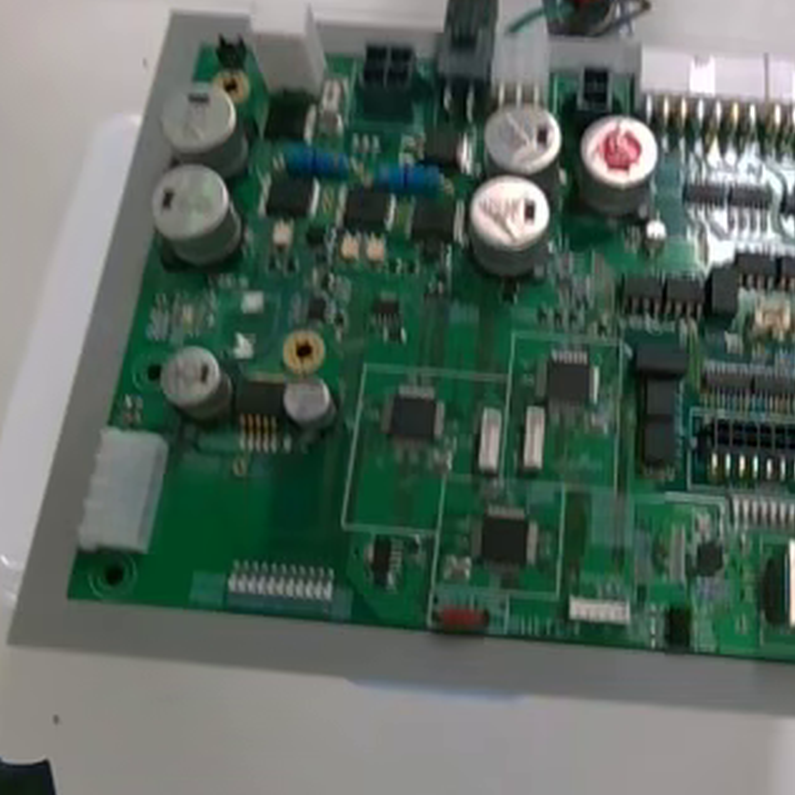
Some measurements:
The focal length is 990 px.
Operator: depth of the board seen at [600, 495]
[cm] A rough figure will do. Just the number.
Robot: 21
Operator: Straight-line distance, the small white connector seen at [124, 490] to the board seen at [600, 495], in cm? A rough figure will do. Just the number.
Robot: 10
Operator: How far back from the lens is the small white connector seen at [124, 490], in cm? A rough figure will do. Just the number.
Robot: 20
